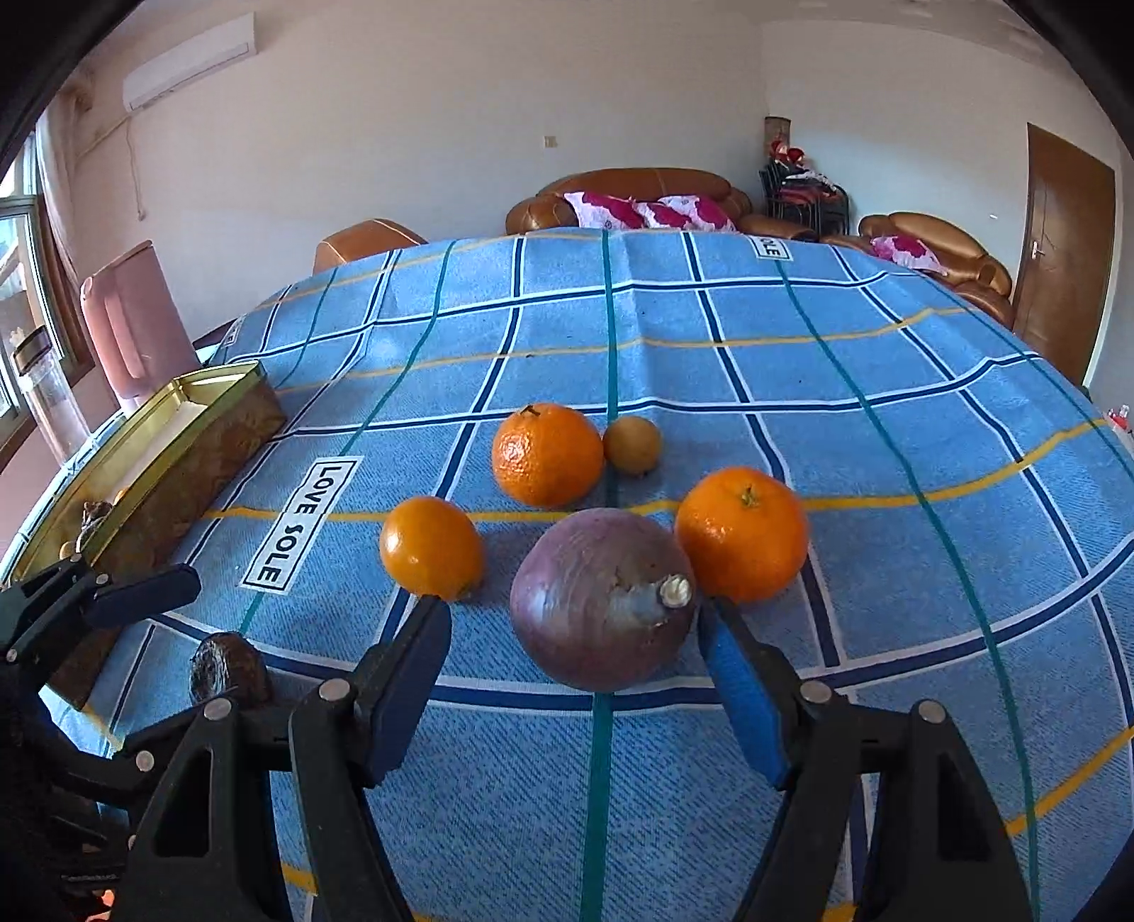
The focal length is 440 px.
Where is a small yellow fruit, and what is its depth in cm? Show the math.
Location: (633, 444)
Opposite edges: (632, 415), (632, 476)
Span in the image = 476 - 415 = 61 px
Real span ≈ 2.5 cm
Depth = focal length × real span / span in the image = 440 × 2.5 / 61 = 18.0 cm
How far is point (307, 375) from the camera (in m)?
0.341
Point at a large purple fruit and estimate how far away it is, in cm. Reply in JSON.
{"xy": [603, 598], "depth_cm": 9.9}
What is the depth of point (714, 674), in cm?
9.8
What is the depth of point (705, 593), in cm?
13.8
